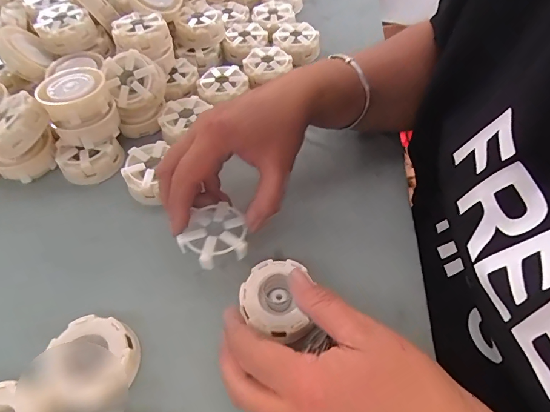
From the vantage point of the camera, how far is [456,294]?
31.2cm

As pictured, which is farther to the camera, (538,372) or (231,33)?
(231,33)

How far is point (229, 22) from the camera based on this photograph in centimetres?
49.7

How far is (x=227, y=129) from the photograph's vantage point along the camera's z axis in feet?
0.890

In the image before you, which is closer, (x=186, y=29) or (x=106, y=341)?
(x=106, y=341)

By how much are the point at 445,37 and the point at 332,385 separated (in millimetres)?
282

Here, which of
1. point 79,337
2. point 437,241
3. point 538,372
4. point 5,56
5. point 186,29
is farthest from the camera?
point 186,29

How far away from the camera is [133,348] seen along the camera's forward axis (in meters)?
0.274

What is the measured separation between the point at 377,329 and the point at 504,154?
133mm

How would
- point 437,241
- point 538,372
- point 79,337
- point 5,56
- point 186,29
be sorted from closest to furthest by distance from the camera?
1. point 538,372
2. point 79,337
3. point 437,241
4. point 5,56
5. point 186,29

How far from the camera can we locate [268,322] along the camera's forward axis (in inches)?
10.88

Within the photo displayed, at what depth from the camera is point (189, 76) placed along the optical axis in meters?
0.440

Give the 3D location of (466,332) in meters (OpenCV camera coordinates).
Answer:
(0.156, 0.103, 0.301)

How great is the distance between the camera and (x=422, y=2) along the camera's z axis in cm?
183.9

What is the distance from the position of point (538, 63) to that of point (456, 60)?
8.4cm

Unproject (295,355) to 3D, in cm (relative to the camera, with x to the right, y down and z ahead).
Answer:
(1.2, 8.7, 21.4)

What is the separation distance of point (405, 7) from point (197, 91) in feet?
5.850

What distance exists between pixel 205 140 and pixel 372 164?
189mm

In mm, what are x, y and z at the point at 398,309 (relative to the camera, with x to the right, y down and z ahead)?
(99, 83, 298)

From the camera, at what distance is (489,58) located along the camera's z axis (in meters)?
0.269

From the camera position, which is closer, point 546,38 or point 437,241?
point 546,38

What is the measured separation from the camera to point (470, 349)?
0.294m
